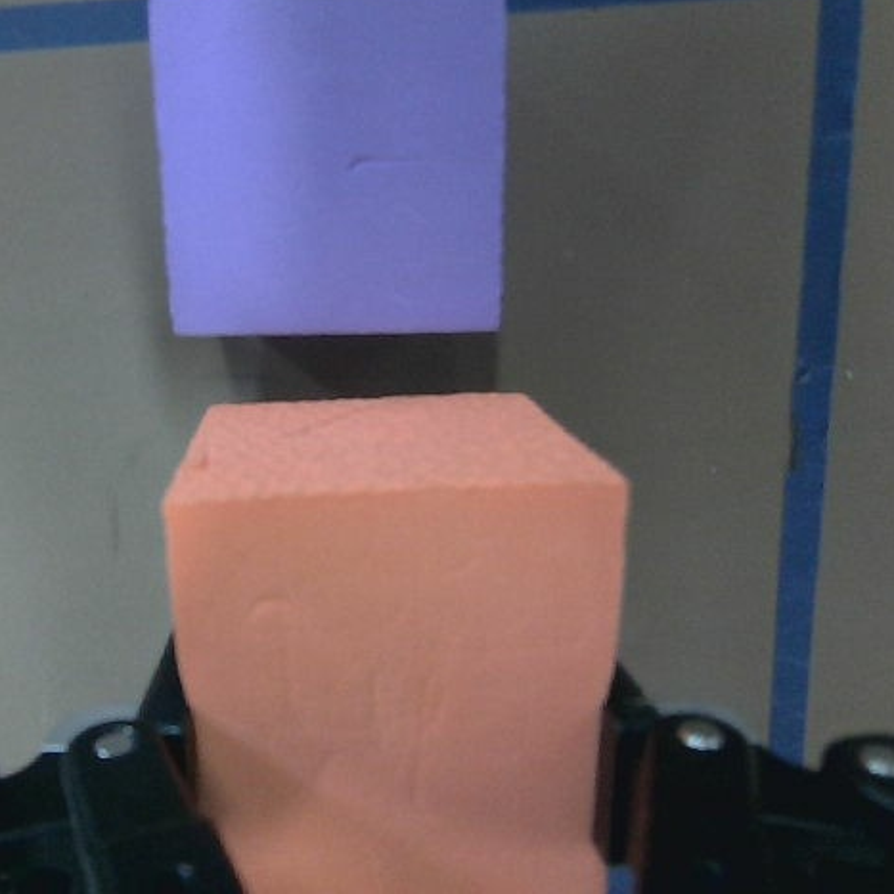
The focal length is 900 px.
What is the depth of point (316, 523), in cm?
11.0
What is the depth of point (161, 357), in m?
0.227
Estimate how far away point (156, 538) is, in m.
0.239
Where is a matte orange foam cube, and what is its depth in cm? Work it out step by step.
Position in the image: (399, 567)
Endpoints: (177, 644), (615, 644)
Apparent span = 615 - 177 = 438 px
Real span: about 5.7 cm
Depth = focal length * real span / apparent span = 900 * 5.7 / 438 = 11.7 cm
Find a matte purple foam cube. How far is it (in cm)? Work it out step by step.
Position in the image: (334, 113)
Endpoints: (161, 163), (504, 154)
Apparent span = sqrt((504 - 161)^2 + (163 - 154)^2) = 343 px
Real span: about 5.9 cm
Depth = focal length * real span / apparent span = 900 * 5.9 / 343 = 15.5 cm
